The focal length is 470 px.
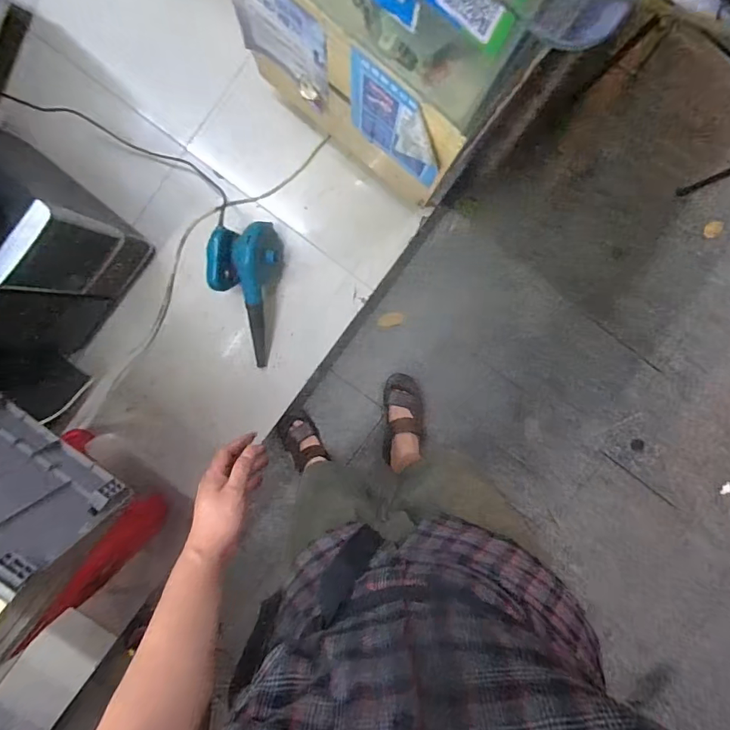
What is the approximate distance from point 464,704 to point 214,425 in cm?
113.6

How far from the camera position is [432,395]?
1418mm

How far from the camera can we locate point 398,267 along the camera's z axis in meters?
1.388

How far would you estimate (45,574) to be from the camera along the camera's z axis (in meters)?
1.192

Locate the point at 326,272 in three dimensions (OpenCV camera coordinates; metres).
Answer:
(-0.099, -0.238, 1.212)

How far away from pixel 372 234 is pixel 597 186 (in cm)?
70.3

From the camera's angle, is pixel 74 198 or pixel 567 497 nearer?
pixel 74 198

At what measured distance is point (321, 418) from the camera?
55.35 inches

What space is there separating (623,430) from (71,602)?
1.647m

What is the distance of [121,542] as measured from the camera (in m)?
1.314

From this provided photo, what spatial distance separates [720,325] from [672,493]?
1.719 feet

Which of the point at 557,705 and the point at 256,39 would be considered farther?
the point at 256,39

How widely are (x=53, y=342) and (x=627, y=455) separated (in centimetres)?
161.3

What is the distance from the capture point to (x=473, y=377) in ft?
4.722

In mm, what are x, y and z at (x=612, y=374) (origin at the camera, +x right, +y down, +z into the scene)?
(762, 28, 1446)

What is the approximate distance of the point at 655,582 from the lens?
1476 millimetres

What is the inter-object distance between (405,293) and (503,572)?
0.942 meters

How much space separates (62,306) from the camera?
1067mm

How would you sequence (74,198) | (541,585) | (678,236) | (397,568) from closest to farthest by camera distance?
(397,568) → (541,585) → (74,198) → (678,236)

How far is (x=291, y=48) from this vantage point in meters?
0.845

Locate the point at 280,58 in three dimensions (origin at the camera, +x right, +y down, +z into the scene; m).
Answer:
(-0.163, -0.588, 0.901)

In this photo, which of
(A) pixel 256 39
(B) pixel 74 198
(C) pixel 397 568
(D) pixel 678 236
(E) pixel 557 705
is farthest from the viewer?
(D) pixel 678 236

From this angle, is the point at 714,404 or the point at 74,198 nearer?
the point at 74,198
